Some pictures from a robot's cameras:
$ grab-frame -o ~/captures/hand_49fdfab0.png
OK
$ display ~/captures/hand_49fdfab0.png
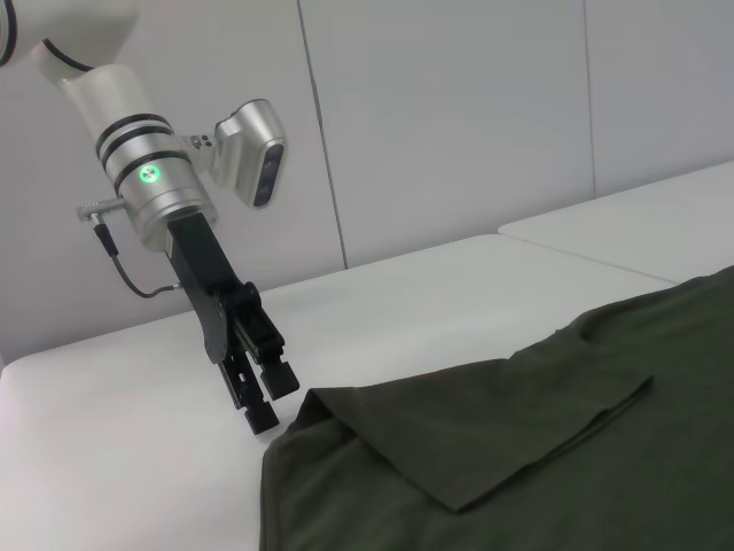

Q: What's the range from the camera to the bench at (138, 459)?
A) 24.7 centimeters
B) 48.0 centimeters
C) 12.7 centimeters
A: B) 48.0 centimeters
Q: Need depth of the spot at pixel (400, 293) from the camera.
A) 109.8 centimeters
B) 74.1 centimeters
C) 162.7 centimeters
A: B) 74.1 centimeters
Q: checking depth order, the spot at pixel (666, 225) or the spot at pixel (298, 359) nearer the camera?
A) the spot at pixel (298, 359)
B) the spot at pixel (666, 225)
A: A) the spot at pixel (298, 359)
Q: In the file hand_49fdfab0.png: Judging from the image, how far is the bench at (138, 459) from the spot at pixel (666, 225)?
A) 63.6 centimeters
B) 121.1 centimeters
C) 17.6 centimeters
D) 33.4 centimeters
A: A) 63.6 centimeters
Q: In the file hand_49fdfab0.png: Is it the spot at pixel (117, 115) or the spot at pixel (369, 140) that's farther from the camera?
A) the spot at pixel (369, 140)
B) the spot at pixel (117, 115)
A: A) the spot at pixel (369, 140)
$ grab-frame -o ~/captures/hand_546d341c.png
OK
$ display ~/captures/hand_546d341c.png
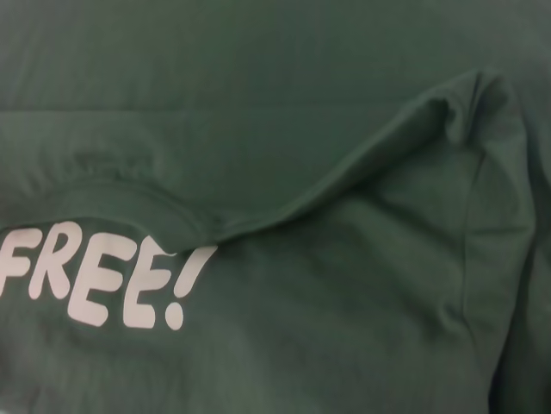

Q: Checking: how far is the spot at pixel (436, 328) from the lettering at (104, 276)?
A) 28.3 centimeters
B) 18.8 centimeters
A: B) 18.8 centimeters
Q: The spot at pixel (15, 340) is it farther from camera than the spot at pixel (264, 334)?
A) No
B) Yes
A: B) Yes
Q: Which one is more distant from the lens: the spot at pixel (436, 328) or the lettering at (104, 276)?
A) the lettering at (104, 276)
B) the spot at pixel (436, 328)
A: A) the lettering at (104, 276)
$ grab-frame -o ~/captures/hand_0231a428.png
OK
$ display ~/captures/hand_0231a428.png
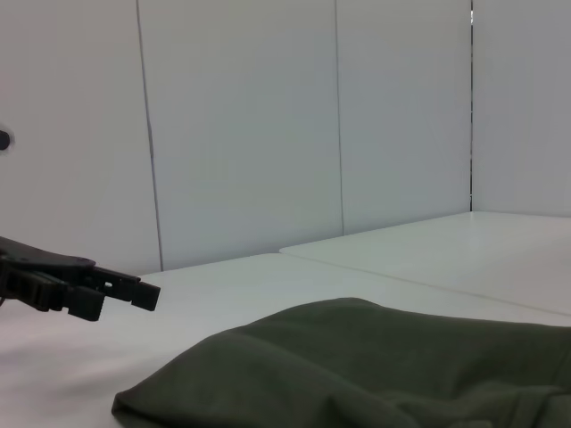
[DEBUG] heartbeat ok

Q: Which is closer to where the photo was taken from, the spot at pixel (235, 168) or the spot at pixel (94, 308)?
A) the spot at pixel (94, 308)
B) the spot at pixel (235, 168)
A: A) the spot at pixel (94, 308)
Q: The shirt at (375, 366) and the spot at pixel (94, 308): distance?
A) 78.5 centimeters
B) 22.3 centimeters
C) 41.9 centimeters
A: B) 22.3 centimeters
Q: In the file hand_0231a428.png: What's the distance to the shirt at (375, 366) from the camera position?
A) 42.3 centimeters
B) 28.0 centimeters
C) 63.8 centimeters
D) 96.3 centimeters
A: A) 42.3 centimeters
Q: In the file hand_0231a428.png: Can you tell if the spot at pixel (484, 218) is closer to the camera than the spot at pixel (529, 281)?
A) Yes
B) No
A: B) No
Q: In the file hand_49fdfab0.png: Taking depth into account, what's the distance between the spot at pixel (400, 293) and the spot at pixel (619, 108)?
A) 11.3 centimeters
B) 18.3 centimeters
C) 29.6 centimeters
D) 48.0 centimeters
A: D) 48.0 centimeters
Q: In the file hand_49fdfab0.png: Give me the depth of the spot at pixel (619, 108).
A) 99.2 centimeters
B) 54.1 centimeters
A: A) 99.2 centimeters
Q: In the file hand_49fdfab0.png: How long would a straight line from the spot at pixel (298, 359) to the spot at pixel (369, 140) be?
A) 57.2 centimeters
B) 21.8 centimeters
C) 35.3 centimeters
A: C) 35.3 centimeters
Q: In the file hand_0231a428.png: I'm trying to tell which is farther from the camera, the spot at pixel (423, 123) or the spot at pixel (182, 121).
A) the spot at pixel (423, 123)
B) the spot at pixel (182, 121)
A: A) the spot at pixel (423, 123)
